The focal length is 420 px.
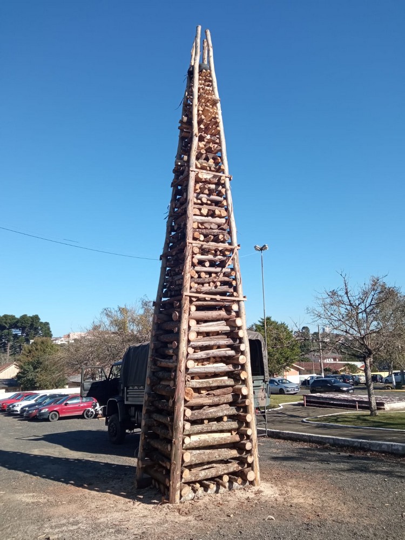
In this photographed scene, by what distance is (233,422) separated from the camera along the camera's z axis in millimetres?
7574

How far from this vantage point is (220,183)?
29.3 ft

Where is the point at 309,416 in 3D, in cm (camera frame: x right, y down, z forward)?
(464, 635, 1819)

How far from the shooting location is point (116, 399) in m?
13.5

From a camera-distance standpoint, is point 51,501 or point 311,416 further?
point 311,416

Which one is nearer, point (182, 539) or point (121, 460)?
point (182, 539)

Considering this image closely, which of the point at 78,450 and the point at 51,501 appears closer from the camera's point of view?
the point at 51,501

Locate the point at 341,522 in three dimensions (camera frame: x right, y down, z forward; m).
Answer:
(1.94, 3.54, 5.87)

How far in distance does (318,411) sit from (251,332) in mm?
9612

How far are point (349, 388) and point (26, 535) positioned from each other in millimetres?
32455

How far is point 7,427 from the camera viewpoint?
65.8ft

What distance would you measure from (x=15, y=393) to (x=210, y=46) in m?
31.5

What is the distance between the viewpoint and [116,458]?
11211mm

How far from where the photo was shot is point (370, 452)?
1013 cm

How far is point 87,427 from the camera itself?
18531 mm

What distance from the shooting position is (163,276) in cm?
867

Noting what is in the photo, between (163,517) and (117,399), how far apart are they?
295 inches

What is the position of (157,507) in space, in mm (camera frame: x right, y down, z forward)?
(-706, 3768, 6648)

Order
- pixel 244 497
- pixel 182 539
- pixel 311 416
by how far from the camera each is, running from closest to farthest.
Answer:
pixel 182 539 < pixel 244 497 < pixel 311 416

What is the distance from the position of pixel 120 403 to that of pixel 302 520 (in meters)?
8.32

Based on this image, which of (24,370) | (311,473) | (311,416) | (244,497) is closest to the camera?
(244,497)

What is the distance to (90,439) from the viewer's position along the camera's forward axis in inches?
588

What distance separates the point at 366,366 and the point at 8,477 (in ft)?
42.8
